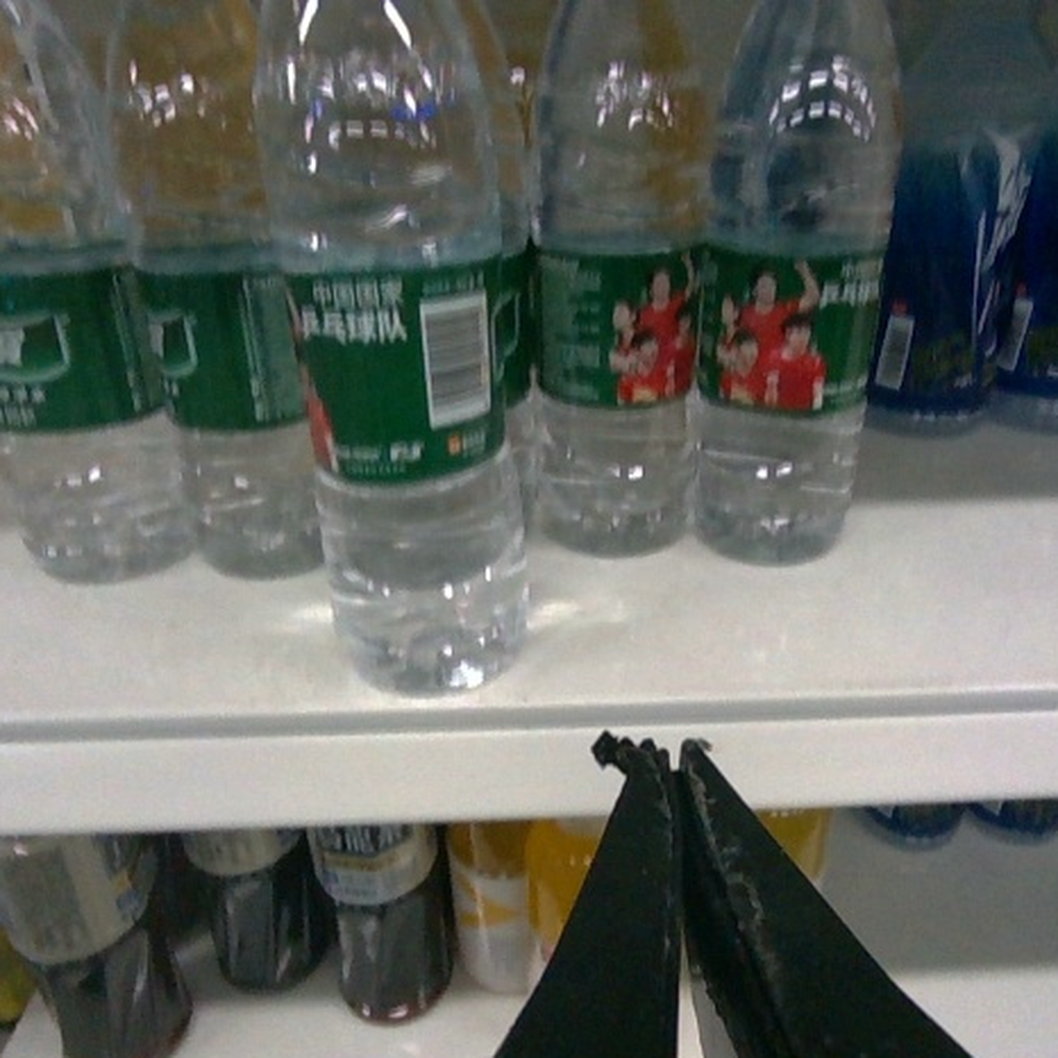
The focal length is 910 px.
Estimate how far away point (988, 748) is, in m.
0.280
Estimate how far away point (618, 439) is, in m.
0.331
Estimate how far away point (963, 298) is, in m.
0.436
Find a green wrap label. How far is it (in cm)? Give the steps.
Location: (53, 353)
Opposite edges: (49, 275), (56, 430)
Size in the image = √((56 − 49)² + (430 − 275)²) = 155 px
Real size ≈ 5.1 cm
Distance from the camera = focal length × real size ÷ size in the image = 910 × 5.1 ÷ 155 = 29.9 cm
